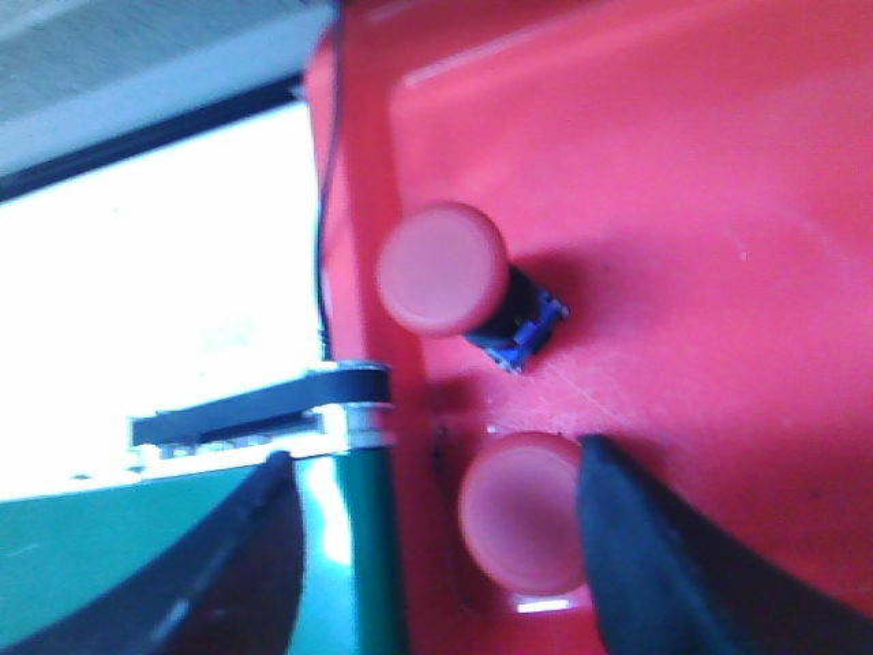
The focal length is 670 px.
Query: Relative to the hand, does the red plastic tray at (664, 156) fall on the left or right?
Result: Right
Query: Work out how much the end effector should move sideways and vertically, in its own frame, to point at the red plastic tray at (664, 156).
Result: 81 mm to the right and 38 mm up
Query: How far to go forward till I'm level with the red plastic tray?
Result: 153 mm
